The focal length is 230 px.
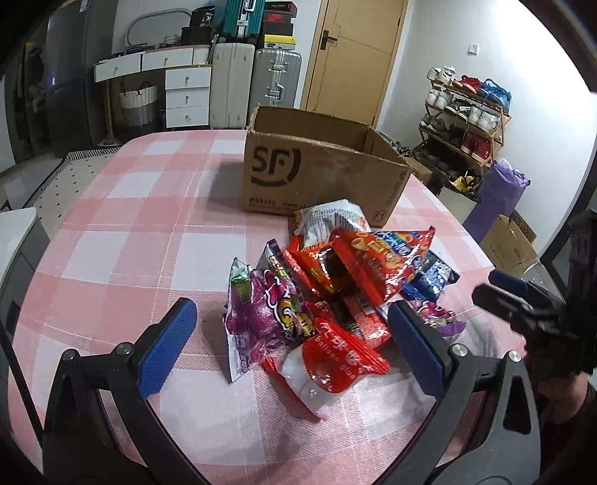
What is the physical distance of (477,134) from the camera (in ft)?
4.255

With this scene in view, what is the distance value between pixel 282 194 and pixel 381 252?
168mm

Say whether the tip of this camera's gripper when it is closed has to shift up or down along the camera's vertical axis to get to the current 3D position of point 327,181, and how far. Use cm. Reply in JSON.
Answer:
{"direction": "up", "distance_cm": 10.7}

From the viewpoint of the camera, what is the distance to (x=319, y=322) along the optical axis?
16.3 cm

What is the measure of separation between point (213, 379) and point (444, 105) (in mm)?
2312

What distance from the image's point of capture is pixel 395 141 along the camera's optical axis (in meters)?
2.813

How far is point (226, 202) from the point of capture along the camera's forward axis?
1.165ft

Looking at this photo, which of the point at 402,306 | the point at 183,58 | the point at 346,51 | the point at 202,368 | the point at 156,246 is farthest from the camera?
the point at 346,51

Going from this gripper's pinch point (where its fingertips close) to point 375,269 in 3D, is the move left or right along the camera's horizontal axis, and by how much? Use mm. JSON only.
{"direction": "right", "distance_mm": 73}

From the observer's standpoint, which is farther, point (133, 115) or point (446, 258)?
point (133, 115)

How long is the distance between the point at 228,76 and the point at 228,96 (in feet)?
0.661

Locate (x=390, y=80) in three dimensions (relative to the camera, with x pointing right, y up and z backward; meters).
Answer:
(1.364, 2.179, -2.505)

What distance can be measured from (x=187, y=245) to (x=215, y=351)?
144mm

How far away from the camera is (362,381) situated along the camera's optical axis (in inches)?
7.20

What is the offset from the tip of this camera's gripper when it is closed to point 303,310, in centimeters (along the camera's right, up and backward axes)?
(0.8, -2.6, -4.7)

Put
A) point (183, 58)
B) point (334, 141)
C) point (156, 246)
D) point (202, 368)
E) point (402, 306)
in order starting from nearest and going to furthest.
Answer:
point (402, 306)
point (202, 368)
point (156, 246)
point (334, 141)
point (183, 58)

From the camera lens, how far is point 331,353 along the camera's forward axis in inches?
5.67

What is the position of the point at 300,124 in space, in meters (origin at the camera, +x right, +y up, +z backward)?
(0.014, 0.218, -0.419)

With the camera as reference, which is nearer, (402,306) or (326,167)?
(402,306)

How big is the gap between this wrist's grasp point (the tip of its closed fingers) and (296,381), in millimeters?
82

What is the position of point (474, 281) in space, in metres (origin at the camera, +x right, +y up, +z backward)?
(0.331, -0.086, -0.318)

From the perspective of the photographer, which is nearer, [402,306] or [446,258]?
[402,306]

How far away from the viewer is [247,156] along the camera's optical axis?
27.9 cm

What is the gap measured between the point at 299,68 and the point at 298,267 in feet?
6.999

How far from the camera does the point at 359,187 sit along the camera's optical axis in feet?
1.032

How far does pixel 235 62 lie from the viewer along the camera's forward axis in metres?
1.521

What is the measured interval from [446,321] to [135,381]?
27.1cm
